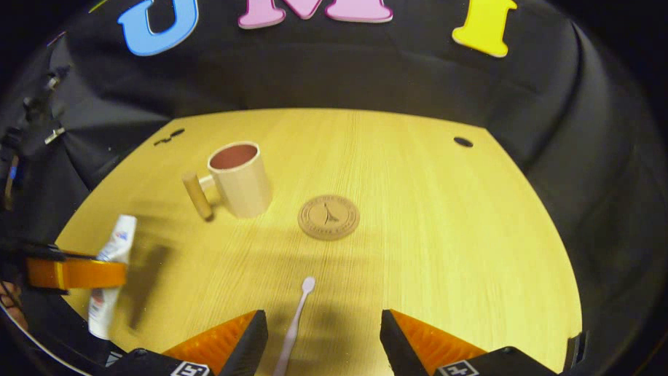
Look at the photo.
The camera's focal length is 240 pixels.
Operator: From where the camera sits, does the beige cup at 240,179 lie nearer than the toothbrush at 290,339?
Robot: No.
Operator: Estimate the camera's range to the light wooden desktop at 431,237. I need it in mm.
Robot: 304
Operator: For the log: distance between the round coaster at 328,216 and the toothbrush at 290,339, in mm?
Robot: 198
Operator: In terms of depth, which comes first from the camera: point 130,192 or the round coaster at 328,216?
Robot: round coaster at 328,216
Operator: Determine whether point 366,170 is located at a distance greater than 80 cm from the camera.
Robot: No.
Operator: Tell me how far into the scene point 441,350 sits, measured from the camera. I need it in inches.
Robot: 3.0
